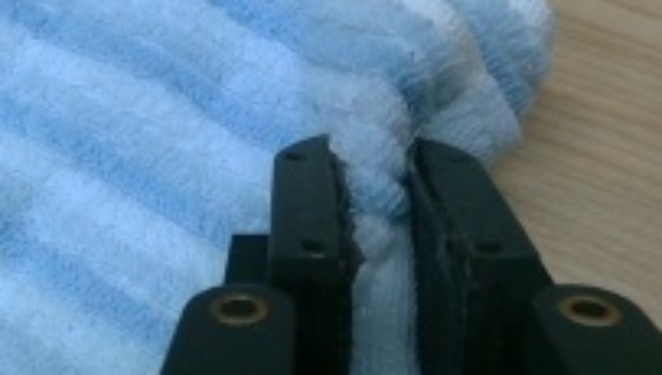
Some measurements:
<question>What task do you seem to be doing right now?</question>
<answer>I seem to be gripping a striped blue cloth, perhaps to move or fold it.</answer>
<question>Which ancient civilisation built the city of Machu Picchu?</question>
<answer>The Inca civilisation built Machu Picchu in the 15th century.</answer>
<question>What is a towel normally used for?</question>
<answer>Drying things or wiping up.</answer>
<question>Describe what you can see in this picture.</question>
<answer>Two black gripper fingers are pinching a bunched-up, light and dark blue striped towel on a surface that looks like light wood.</answer>
<question>How far is the surface at x=334, y=366 from the towel at x=24, y=167? Reply in plain English.</question>
<answer>Roughly 52mm in a straight line.</answer>
<question>camera to the towel at x=24, y=167 distance pls
Reply in plain English.</question>
<answer>Roughly 96mm.</answer>
